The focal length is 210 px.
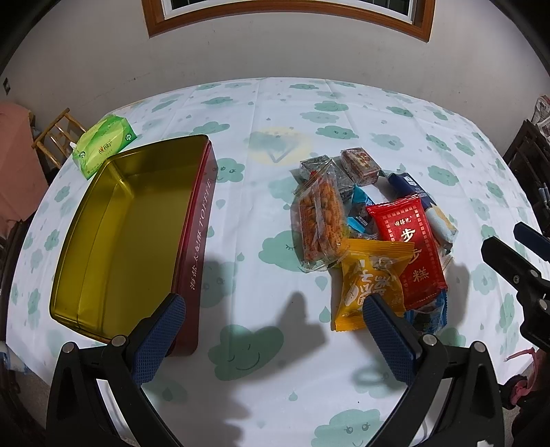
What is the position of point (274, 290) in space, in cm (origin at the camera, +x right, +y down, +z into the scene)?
(0.0, 5.0, 18.2)

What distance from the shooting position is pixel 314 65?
851 millimetres

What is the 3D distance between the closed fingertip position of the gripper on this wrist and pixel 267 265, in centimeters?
6.4

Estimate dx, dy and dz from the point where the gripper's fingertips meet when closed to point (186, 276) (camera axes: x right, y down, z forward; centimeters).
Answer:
(-6.7, -0.2, 2.2)

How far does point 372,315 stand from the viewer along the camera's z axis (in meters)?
0.091

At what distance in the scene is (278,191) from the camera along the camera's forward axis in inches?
9.36

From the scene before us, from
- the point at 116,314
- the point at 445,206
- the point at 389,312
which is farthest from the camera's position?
the point at 445,206

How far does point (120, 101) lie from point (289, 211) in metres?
1.501

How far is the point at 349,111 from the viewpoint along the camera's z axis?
337mm

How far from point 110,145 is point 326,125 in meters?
0.393

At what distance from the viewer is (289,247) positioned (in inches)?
7.97

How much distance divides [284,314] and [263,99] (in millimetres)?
390

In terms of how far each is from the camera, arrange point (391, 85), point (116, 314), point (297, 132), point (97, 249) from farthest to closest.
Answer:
point (391, 85) > point (297, 132) > point (97, 249) > point (116, 314)

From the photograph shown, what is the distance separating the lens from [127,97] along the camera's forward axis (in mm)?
902

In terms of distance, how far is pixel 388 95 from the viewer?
406 millimetres

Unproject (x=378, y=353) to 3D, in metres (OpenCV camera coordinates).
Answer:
(0.092, 0.105, 0.147)

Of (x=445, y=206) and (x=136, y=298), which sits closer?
(x=136, y=298)

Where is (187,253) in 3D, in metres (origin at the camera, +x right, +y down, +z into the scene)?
(-0.068, 0.015, 0.156)

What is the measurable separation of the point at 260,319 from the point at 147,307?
114 millimetres

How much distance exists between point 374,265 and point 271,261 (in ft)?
0.303

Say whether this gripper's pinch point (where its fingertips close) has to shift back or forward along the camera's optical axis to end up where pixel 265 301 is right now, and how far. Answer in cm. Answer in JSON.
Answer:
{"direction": "forward", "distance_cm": 4.7}

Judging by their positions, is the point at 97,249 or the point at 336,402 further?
the point at 97,249

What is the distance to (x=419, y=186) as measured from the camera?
21.9 cm

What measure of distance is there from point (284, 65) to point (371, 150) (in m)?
0.968

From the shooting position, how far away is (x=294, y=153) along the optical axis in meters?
0.271

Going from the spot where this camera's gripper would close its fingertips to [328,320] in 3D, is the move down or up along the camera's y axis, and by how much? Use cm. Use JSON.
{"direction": "down", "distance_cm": 3.9}

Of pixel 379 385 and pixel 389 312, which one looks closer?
pixel 389 312
